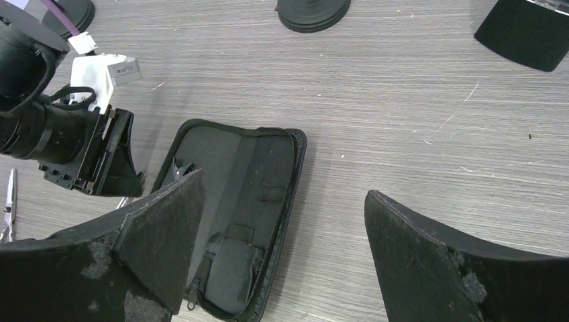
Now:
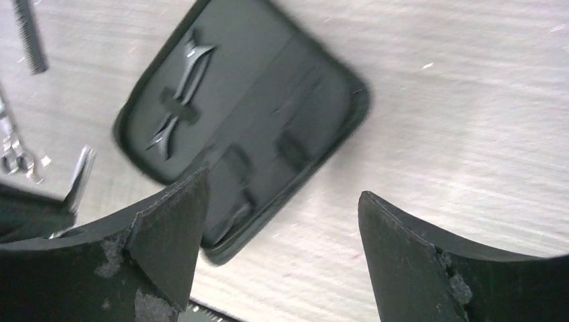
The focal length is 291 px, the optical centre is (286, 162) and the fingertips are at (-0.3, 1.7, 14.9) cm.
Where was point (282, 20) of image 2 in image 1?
[232, 130]
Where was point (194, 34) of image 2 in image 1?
[176, 162]
